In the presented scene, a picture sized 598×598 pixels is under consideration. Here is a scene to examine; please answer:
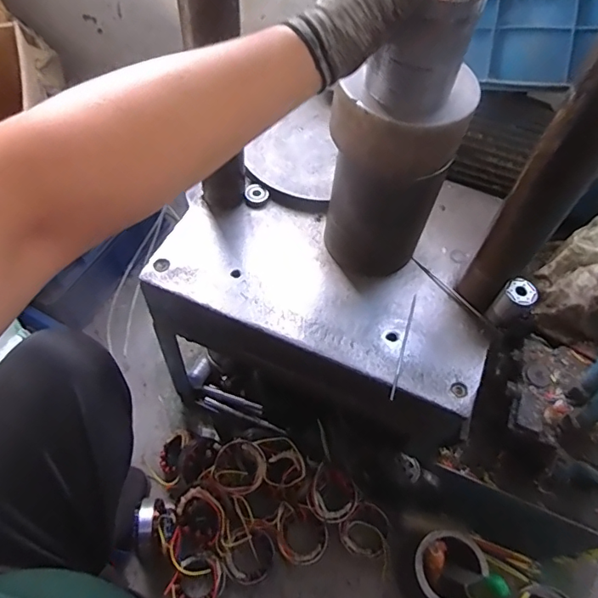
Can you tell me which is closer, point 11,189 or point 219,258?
point 11,189

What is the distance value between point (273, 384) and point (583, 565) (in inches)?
25.16

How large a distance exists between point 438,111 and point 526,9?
32.0 cm

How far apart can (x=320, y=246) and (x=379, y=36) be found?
1.151ft

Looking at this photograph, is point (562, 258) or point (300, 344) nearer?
point (300, 344)

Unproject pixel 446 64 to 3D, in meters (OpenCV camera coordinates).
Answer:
(0.134, -0.214, 0.448)

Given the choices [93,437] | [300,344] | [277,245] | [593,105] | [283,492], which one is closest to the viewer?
[593,105]

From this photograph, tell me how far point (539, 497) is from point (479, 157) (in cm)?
56.9

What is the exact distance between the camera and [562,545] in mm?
789

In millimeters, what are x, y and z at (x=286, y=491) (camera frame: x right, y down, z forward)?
(-21, 332, 846)

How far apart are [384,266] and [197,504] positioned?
53.4 centimetres

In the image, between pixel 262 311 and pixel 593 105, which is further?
pixel 262 311

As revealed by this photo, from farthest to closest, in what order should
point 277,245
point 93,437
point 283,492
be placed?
point 283,492 → point 277,245 → point 93,437

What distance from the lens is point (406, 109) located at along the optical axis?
0.482 metres

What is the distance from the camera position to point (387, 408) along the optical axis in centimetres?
69.1

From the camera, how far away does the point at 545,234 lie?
0.545 metres

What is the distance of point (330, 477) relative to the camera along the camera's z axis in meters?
0.869

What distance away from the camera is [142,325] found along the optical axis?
1103 mm

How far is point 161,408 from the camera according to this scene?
1017 mm

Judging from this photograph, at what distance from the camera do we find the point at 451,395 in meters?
0.597

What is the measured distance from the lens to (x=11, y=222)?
273 mm

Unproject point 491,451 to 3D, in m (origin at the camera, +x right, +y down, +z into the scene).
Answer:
(0.297, 0.235, 0.758)

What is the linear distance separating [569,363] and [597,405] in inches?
5.03
